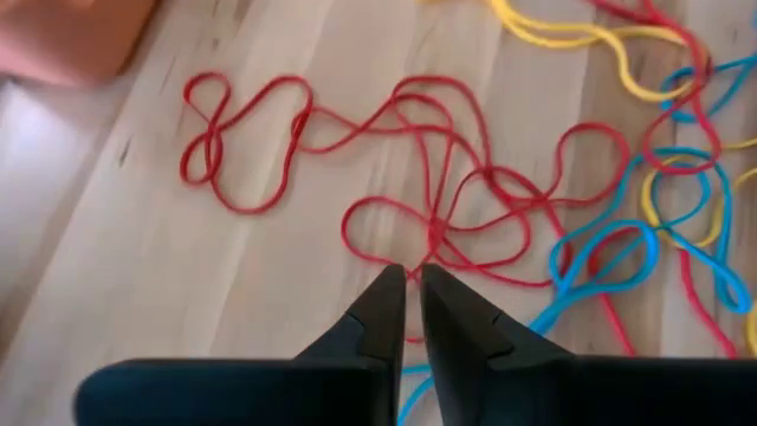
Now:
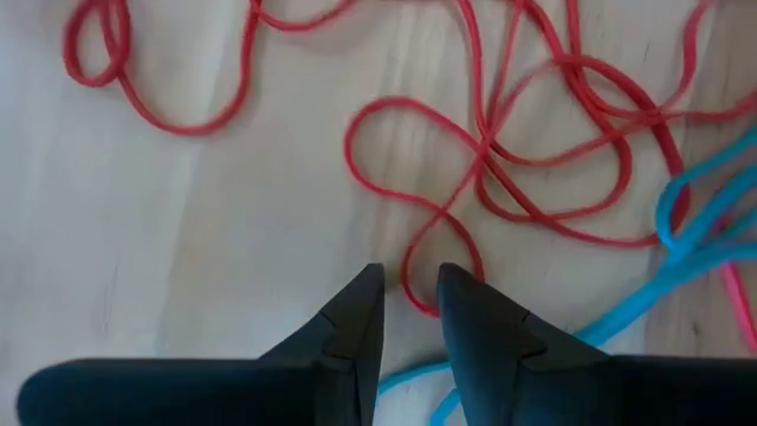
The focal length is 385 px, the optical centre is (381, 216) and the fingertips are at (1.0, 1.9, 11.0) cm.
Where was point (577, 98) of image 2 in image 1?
[492, 191]
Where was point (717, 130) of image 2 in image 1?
[584, 211]
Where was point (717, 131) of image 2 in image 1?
[584, 212]
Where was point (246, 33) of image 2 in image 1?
[288, 155]
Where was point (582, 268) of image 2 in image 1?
[504, 301]
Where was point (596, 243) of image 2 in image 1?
[512, 283]
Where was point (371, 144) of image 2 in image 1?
[360, 226]
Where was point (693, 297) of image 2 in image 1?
[584, 324]
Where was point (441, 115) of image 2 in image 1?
[406, 206]
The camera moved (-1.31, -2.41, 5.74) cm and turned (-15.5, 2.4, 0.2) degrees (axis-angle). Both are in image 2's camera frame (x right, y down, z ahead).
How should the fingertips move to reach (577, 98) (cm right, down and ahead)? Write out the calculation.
Same point in image 1: (492, 191)
Lens distortion: small
Corrected for the turn = (492, 191) rotated by (15.5, -2.4, -0.2) degrees = (480, 82)
Shift in x = 480 - 577 = -97 px
Pixels from centre = 480 - 381 = 99 px
Depth = (focal length * move right - pixels from centre * move ahead) / shift = (385 * (-1.31) - 99 * 5.74) / (-97) = (-504.35 - 568.26) / (-97) = -1072.61 / (-97) = 11.1 cm
Right of the camera = (x - centre x) * depth / focal length = (577 - 381) * 11.1 / 385 = 5.7 cm
Down from the camera = (y - centre y) * depth / focal length = (98 - 216) * 11.1 / 385 = -3.4 cm
From the fingertips = (right, down, depth) - fingertips = (5.7, -3.4, 11.1) - (1.0, 1.9, 11.0) = (4.7, -5.3, 0.1) cm
If I closed now, would that point be between the fingertips? no
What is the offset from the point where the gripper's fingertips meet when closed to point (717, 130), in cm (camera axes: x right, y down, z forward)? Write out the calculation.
Same point in image 1: (584, 211)
Lens distortion: small
Corrected for the turn = (584, 211) rotated by (15.5, -2.4, -0.2) degrees = (571, 104)
Shift in x = 571 - 717 = -146 px
Pixels from centre = 571 - 381 = 190 px
Depth = (focal length * move right - pixels from centre * move ahead) / shift = (385 * (-1.31) - 190 * 5.74) / (-146) = (-504.35 - 1090.6) / (-146) = -1594.95 / (-146) = 10.9 cm
Right of the camera: about 9.7 cm
Down from the camera: about -2.5 cm
From the fingertips = (right, down, depth) - fingertips = (9.7, -2.5, 10.9) - (1.0, 1.9, 11.0) = (8.7, -4.4, -0.1) cm
If I closed now, would that point be between the fingertips? no
